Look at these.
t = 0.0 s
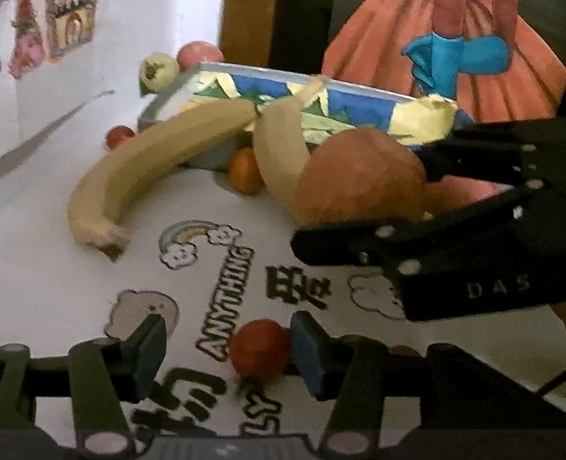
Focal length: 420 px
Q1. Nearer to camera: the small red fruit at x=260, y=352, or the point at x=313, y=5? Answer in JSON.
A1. {"value": "small red fruit at x=260, y=352"}

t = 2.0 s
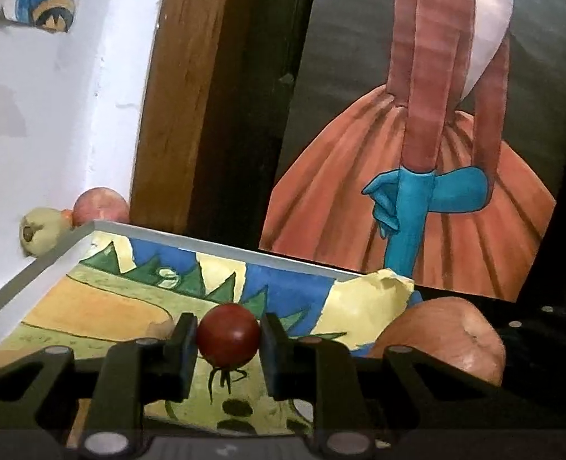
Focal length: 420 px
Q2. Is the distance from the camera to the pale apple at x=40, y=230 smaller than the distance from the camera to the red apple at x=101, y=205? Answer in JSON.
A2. {"value": true}

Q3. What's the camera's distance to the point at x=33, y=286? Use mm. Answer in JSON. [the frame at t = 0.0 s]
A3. {"value_mm": 182}

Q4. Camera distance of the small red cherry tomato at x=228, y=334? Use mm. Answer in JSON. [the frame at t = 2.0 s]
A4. {"value_mm": 146}

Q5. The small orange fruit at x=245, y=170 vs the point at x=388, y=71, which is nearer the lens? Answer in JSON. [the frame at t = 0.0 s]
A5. {"value": "small orange fruit at x=245, y=170"}

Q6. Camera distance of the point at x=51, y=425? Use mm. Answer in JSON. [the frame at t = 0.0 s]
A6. {"value_mm": 127}

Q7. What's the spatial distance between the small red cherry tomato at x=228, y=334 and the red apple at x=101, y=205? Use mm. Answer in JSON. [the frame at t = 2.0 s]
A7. {"value_mm": 346}

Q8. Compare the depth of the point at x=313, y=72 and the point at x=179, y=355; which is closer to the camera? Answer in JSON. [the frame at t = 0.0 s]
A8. {"value": "point at x=179, y=355"}

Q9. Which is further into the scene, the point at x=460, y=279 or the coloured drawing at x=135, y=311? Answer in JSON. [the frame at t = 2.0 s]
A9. {"value": "point at x=460, y=279"}

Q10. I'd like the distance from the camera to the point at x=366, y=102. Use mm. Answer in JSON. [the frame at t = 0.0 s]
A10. {"value_mm": 535}

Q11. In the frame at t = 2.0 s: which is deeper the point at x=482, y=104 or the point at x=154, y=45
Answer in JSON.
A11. {"value": "point at x=482, y=104"}

